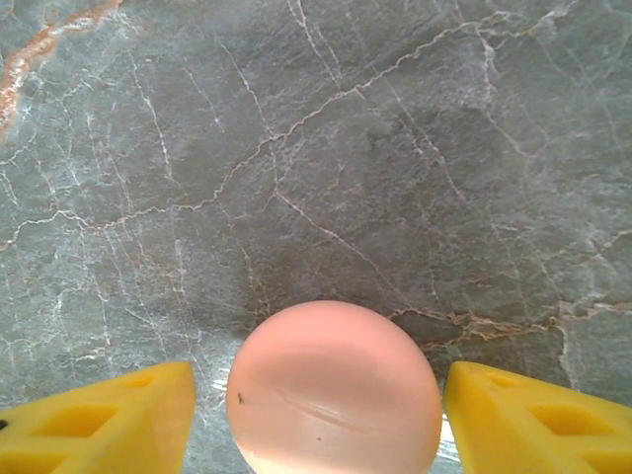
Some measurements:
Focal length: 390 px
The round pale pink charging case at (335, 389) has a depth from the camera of 0.078 meters.
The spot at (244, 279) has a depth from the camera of 0.102 meters.
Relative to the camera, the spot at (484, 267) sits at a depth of 0.086 meters.
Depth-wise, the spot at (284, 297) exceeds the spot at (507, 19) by 0.024 meters.
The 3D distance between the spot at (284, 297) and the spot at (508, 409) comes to 0.055 meters.
